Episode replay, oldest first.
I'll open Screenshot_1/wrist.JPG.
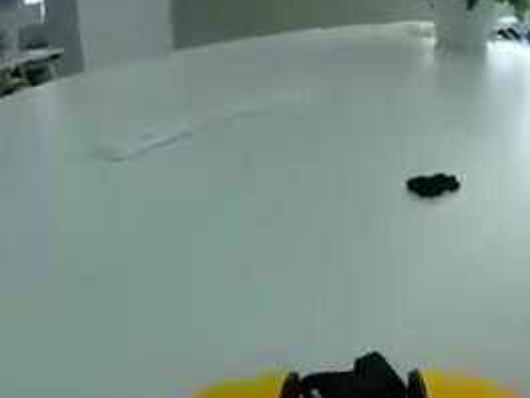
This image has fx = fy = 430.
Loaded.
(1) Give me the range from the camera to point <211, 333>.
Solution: 163mm
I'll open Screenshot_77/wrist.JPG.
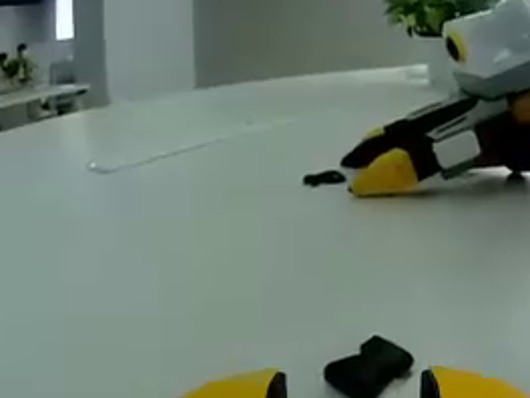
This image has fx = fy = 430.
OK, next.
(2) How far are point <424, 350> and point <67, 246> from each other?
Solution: 231mm
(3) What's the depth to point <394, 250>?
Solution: 235mm
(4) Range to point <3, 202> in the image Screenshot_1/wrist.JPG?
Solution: 287mm
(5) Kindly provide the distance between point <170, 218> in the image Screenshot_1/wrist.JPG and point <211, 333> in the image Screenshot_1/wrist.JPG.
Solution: 99mm
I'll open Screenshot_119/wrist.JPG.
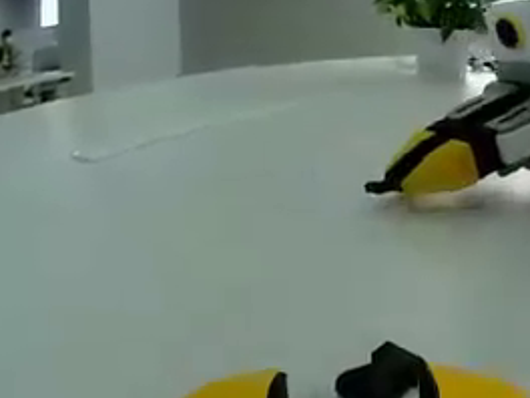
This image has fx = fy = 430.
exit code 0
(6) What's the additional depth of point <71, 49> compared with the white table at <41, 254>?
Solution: 2541mm
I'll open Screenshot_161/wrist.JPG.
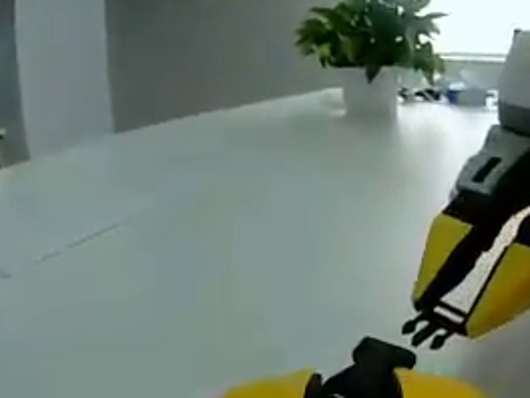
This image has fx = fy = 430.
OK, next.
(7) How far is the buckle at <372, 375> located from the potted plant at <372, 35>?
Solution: 929mm
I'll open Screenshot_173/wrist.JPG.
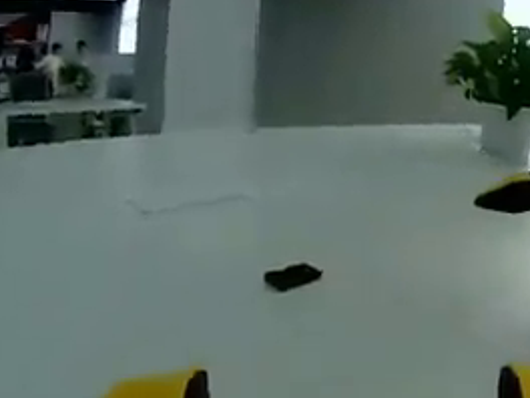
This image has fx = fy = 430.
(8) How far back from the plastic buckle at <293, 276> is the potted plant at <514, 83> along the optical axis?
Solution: 544mm
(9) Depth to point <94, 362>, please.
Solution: 206mm
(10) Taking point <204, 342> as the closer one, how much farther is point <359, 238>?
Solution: 162mm
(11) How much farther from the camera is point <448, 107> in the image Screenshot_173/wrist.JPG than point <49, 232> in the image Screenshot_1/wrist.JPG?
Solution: 2229mm
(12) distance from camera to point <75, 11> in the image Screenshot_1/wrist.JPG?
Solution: 2376mm
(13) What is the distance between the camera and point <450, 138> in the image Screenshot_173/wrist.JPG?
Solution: 1191mm
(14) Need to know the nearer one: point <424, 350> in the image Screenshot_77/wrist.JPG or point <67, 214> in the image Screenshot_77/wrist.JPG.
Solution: point <424, 350> in the image Screenshot_77/wrist.JPG
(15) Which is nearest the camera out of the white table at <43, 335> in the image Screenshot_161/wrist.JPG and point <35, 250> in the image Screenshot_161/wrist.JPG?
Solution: the white table at <43, 335> in the image Screenshot_161/wrist.JPG
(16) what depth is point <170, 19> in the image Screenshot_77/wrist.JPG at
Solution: 2867mm
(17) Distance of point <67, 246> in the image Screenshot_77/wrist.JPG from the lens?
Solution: 270mm
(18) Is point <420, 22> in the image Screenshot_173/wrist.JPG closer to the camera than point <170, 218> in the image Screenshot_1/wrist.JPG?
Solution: no
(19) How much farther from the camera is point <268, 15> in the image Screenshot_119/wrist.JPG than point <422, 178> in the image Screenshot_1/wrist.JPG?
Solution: 2784mm
